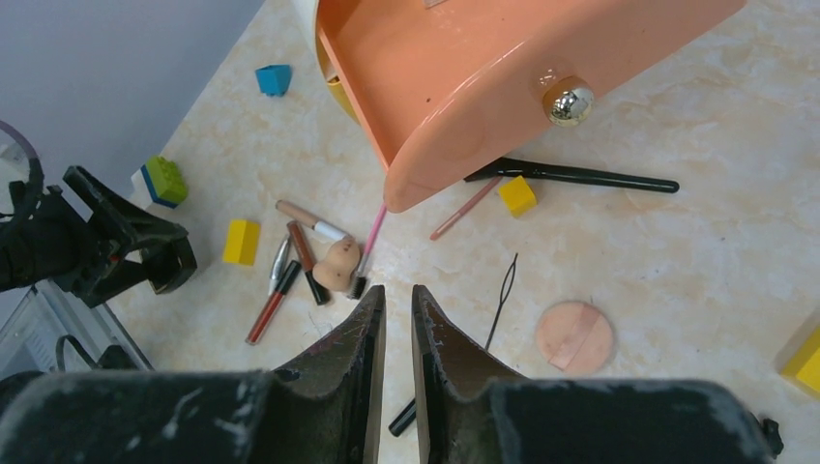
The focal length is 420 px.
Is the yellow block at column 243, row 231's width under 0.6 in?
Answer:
No.
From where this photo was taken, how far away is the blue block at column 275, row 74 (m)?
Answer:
0.516 m.
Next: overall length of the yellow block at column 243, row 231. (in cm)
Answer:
5.0 cm.
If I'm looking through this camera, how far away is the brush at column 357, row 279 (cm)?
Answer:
43.2 cm.
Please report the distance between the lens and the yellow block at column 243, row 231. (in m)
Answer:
0.478 m.
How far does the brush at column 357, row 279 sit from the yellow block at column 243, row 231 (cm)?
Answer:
15.3 cm.
